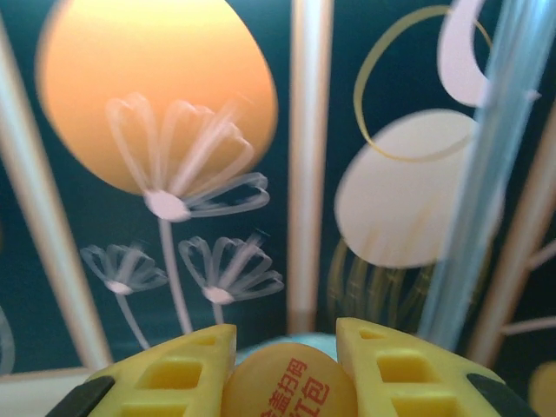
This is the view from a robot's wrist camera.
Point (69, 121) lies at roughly 0.401 meters from the camera.
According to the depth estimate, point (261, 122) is 0.430 meters from the camera.
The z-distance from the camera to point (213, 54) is 0.387 meters.
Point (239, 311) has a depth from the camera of 0.567 meters.
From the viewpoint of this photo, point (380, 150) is 0.465 meters away.
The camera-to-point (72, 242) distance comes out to 0.473 meters.
